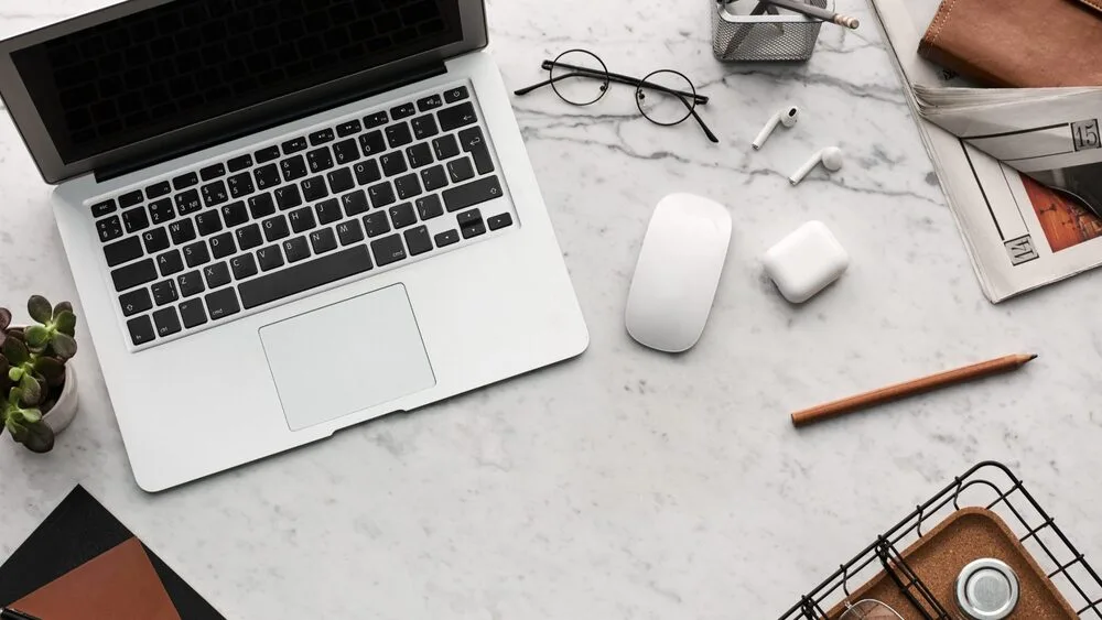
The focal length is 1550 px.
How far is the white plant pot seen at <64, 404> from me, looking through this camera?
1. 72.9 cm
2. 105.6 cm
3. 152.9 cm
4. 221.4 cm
2.
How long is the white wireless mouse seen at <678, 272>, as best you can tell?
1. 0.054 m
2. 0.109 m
2.
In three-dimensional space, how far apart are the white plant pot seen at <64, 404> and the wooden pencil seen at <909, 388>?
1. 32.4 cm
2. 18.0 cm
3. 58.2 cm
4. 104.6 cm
3.
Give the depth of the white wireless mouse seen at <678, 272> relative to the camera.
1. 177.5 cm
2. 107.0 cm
2.
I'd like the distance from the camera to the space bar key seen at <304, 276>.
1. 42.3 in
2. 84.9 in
1.
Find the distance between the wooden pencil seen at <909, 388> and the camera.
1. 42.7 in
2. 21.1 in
1.
